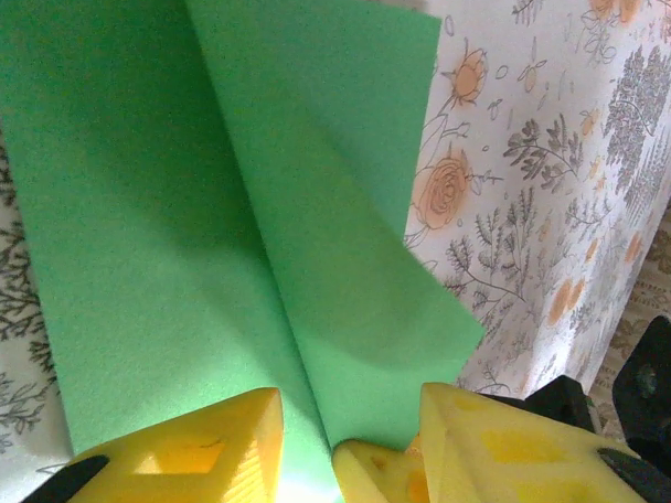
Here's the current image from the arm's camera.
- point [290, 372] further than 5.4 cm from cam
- Yes.
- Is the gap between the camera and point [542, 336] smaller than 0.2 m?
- No.
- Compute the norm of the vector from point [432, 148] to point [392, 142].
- 2.1 cm
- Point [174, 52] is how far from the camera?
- Somewhere near 7.5 cm.
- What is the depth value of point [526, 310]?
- Somewhere near 26.9 cm.
